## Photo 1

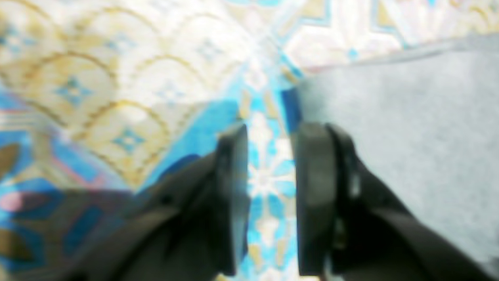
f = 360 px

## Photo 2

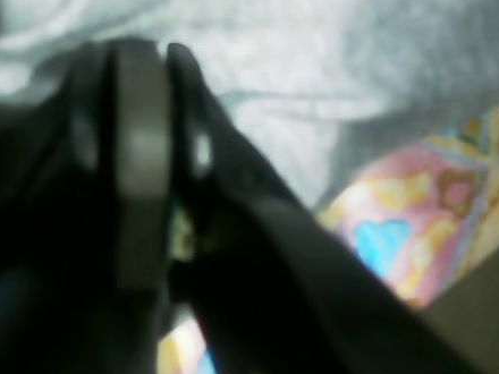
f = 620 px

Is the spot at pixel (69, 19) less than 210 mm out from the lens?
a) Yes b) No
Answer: a
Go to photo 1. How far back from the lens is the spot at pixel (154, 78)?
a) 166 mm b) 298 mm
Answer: a
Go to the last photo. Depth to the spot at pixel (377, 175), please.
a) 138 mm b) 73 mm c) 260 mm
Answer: a
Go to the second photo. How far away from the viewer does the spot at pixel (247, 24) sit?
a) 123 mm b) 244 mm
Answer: a
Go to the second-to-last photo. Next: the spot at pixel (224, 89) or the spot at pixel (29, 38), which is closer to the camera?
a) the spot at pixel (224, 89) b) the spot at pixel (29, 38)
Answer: b
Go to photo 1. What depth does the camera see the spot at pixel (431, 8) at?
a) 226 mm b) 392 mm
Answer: a
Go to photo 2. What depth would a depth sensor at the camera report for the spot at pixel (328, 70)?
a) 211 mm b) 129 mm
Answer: b
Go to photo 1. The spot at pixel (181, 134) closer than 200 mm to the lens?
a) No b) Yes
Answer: b
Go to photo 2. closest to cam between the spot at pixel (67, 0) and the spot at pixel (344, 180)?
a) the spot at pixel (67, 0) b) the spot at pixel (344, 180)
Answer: a
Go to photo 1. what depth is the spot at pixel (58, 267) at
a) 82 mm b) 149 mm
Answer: b
